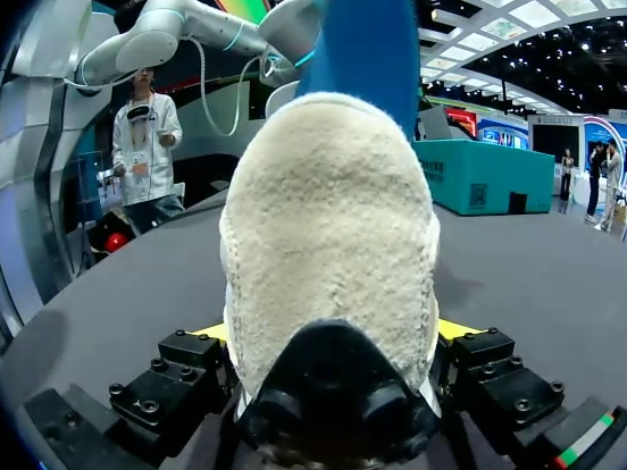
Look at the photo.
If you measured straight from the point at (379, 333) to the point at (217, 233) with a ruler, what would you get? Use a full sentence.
The point at (379, 333) and the point at (217, 233) are 36.5 centimeters apart.
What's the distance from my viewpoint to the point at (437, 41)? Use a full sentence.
In camera coordinates, the point at (437, 41) has a depth of 414.7 centimeters.
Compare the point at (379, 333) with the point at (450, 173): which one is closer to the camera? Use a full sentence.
Comparing the point at (379, 333) and the point at (450, 173), the smaller distance from the camera belongs to the point at (379, 333).
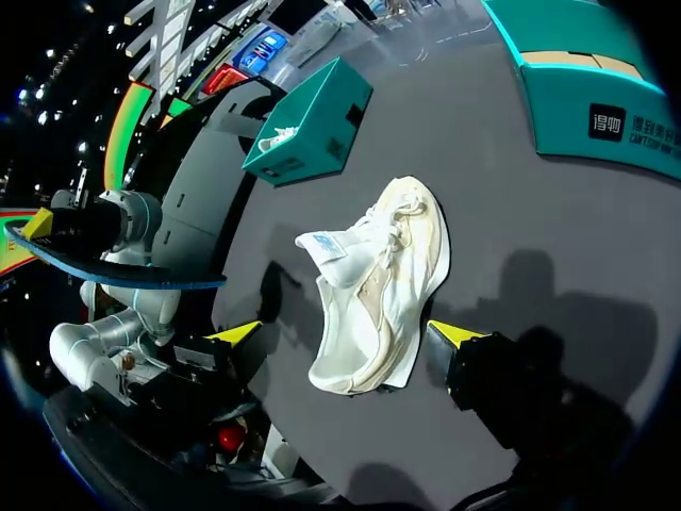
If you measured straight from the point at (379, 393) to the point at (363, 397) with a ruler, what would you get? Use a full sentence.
The point at (379, 393) and the point at (363, 397) are 3.1 centimeters apart.
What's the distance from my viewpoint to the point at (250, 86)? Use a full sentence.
In camera coordinates, the point at (250, 86) has a depth of 219.8 centimeters.
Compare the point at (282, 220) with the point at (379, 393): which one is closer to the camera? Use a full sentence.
Comparing the point at (282, 220) and the point at (379, 393), the smaller distance from the camera belongs to the point at (379, 393).
